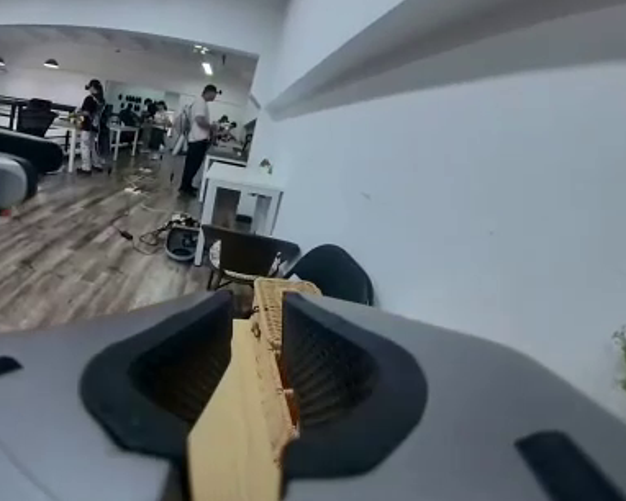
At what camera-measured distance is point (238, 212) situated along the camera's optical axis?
314.7 cm

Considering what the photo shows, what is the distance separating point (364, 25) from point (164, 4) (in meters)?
3.00

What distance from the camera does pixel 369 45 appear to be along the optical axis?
62.8 centimetres

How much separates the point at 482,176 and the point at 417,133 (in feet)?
0.79

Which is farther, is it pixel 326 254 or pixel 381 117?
pixel 326 254

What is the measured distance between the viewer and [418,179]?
2.024ft

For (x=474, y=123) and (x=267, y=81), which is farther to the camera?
(x=267, y=81)

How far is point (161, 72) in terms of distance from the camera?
340.4 centimetres

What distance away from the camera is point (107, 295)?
4.031 ft

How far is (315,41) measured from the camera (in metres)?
0.93

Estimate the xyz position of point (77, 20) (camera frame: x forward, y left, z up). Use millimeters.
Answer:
(1241, 2797, 2618)

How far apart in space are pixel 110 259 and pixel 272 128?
211.6cm

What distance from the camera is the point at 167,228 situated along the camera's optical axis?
7.163ft

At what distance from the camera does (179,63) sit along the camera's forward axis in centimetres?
342.9

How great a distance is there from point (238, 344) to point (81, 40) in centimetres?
658.8

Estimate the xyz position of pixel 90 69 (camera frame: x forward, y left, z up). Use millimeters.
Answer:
(2833, 4524, 3478)
